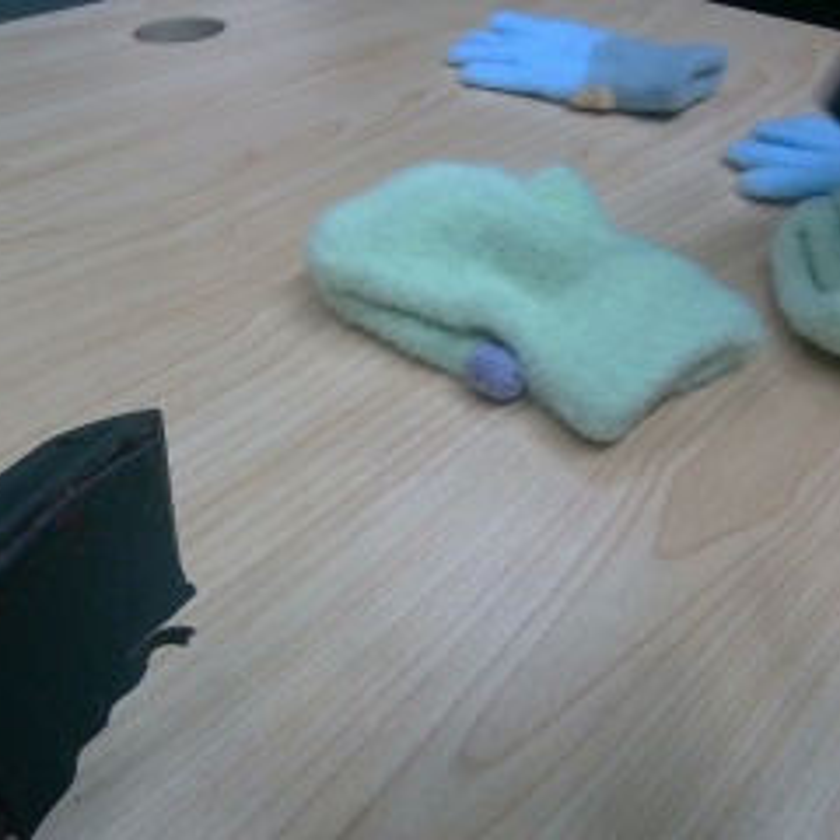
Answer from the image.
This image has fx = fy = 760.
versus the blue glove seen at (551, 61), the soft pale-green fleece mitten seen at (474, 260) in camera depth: closer
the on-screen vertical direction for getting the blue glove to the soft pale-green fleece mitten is down
